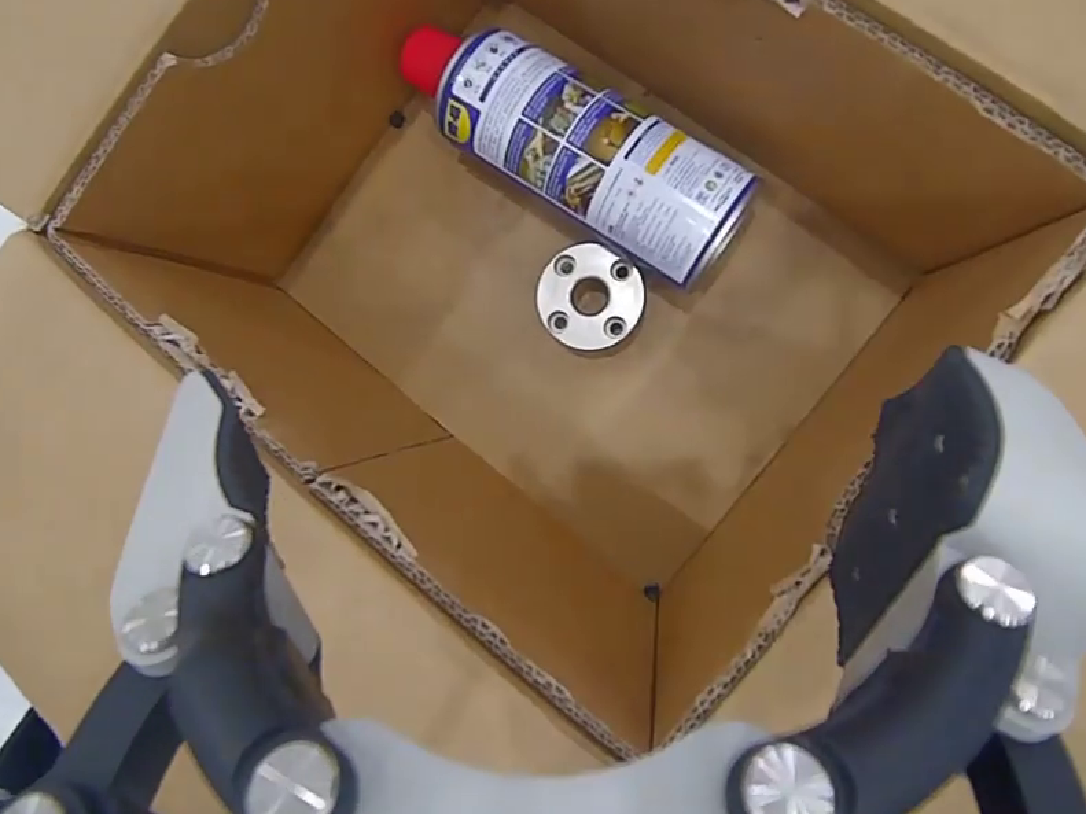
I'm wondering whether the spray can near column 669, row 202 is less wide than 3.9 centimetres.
no
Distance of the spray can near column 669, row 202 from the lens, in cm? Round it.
30 centimetres, roughly.
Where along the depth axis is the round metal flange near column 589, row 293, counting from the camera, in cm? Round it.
36 centimetres, roughly.
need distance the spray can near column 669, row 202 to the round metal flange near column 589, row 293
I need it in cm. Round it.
It's about 8 centimetres.
